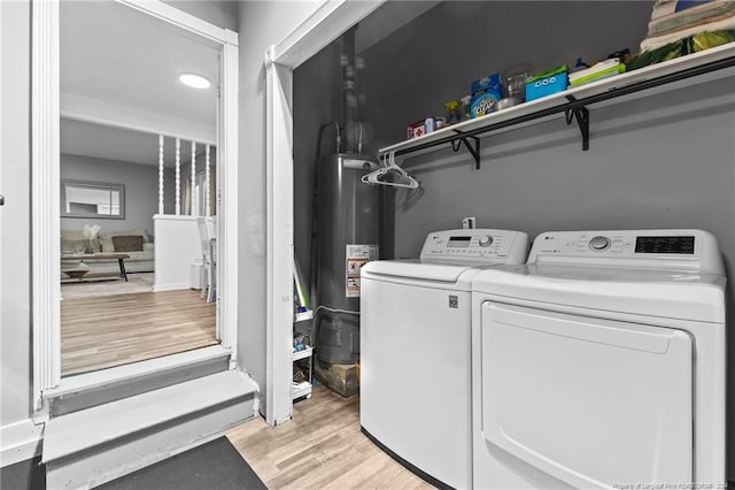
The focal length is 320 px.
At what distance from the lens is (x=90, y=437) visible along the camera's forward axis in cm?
131

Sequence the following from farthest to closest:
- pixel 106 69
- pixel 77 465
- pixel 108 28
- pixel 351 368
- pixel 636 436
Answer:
1. pixel 106 69
2. pixel 108 28
3. pixel 351 368
4. pixel 77 465
5. pixel 636 436

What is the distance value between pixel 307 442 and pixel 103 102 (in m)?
4.75

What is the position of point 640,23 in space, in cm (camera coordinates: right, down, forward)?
(113, -91, 134)

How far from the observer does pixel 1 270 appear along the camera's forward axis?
1.37 meters

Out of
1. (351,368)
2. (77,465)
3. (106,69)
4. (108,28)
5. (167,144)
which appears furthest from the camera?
(167,144)

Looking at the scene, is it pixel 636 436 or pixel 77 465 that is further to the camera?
pixel 77 465

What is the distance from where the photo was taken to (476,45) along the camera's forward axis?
76.6 inches

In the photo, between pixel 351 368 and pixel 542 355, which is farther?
pixel 351 368

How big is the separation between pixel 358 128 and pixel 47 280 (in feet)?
6.11

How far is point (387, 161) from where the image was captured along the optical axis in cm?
218

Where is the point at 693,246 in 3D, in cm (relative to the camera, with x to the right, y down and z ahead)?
(110, 1, 109)

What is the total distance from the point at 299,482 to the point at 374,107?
2.43 meters

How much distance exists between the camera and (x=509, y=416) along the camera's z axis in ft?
3.33

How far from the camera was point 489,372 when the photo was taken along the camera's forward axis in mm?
1061

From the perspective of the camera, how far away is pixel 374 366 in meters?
1.48

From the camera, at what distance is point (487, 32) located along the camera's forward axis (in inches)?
74.1

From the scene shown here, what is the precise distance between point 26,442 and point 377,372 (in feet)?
4.98

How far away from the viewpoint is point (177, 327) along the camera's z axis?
2.61 m

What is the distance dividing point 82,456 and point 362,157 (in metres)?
1.95

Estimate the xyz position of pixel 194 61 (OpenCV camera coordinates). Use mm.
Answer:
(-1667, -1767, 3119)

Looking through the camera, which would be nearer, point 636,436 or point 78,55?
point 636,436

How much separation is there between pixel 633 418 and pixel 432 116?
1875 millimetres
